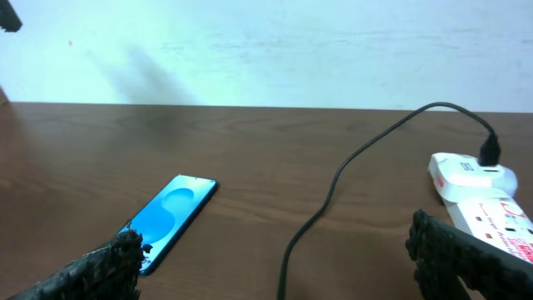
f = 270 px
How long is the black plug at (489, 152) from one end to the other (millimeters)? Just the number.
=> 36
